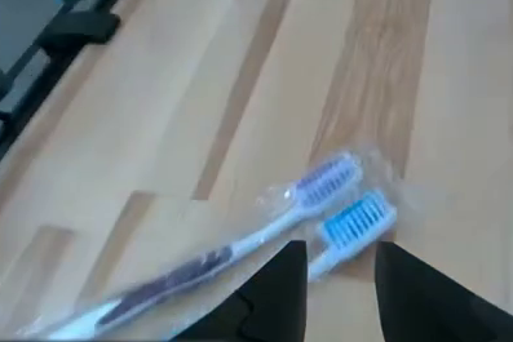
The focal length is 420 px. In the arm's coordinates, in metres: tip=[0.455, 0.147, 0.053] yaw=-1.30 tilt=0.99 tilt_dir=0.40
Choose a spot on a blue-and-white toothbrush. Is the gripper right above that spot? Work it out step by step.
Blue-and-white toothbrush: at (359, 223)
Where the gripper would land: (361, 325)
Error right in the picture ~ 0.002 m
Error up in the picture ~ 0.039 m
Picture right, in the arm's axes = (cos(yaw), sin(yaw)) = (cos(-1.30), sin(-1.30)) = (0.267, -0.964)
Picture up, in the arm's axes = (-sin(yaw), cos(yaw)) = (0.964, 0.267)
Move = error right * picture right + error up * picture up = 0.002 * (0.267, -0.964) + 0.039 * (0.964, 0.267) = (0.038, 0.008) m
Target = tip + move = (0.455, 0.147) + (0.038, 0.008) = (0.493, 0.155) m
Length of the move = sqrt(0.038**2 + 0.008**2) = 0.039 m
Lined up (within 0.02 m)? 0.039 >= 0.02, so no
